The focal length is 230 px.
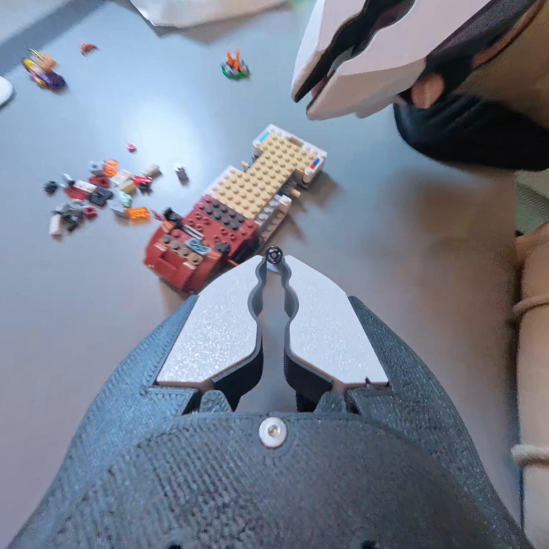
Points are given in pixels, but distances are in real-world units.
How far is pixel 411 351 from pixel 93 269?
0.22 metres

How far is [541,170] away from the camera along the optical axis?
25.6 cm

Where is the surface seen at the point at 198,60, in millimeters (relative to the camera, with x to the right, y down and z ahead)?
(-96, -269, 290)

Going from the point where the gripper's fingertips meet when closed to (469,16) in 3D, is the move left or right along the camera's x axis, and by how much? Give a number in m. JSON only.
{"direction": "right", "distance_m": 0.088}

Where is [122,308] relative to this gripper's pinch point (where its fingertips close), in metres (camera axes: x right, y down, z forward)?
(-0.113, 0.034, 0.028)

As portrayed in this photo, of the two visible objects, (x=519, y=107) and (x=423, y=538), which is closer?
(x=423, y=538)

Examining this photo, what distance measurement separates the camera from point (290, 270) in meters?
0.11

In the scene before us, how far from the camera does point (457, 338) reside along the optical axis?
18.0cm

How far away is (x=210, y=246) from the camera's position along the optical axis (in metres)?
0.17

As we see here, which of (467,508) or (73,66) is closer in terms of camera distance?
(467,508)

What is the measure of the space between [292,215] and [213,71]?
0.744 ft

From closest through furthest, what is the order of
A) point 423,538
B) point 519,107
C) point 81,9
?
point 423,538 < point 519,107 < point 81,9

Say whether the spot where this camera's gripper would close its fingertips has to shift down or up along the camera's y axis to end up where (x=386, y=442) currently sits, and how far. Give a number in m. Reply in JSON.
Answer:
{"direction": "down", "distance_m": 0.044}

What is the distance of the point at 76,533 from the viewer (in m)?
0.04

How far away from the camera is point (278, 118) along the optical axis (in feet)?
0.85

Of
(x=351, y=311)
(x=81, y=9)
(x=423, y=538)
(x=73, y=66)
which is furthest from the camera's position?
(x=81, y=9)

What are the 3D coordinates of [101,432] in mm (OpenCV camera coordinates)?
(-40, 36, 53)

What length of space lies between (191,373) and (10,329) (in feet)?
0.61

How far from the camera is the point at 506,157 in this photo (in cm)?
24.4

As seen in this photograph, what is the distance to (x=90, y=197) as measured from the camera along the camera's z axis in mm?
201

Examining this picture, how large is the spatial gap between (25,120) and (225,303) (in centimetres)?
32.0

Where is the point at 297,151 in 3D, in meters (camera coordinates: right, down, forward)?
(0.021, -0.116, 0.217)

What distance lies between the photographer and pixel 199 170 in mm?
225

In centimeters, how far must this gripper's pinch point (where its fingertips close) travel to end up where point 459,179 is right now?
23.8

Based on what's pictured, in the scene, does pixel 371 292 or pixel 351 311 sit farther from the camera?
pixel 371 292

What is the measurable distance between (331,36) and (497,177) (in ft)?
0.83

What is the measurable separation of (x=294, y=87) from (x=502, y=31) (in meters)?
0.10
